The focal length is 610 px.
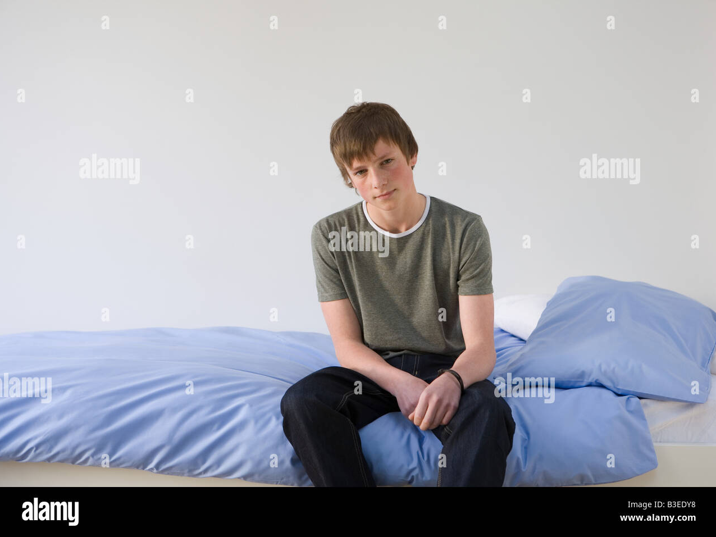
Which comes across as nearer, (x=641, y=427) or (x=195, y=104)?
(x=641, y=427)

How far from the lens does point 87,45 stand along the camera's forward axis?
2.79 metres

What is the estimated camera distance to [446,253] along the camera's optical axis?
1.42m

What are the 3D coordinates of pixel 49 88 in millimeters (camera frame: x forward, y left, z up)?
(2815, 1419, 827)

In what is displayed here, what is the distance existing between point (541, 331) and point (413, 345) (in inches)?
18.3

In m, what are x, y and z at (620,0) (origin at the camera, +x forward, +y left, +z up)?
(2.51, -1.08, 1.10)

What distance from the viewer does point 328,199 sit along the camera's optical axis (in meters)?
2.71

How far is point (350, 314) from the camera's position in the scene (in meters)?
1.46

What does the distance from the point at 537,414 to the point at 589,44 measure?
1.82m

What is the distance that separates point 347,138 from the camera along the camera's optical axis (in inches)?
53.3

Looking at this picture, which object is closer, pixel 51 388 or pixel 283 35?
pixel 51 388

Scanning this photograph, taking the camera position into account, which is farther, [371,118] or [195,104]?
[195,104]

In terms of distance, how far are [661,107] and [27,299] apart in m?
2.93

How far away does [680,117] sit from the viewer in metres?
2.49

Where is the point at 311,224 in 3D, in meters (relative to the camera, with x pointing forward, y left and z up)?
(2.74, 0.21, 0.20)

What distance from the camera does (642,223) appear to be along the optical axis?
253cm

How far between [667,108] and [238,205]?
1848mm

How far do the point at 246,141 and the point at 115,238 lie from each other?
0.75m

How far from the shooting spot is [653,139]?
2506mm

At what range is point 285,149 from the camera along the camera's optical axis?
2.71 meters

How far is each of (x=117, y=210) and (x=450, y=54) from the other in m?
1.64
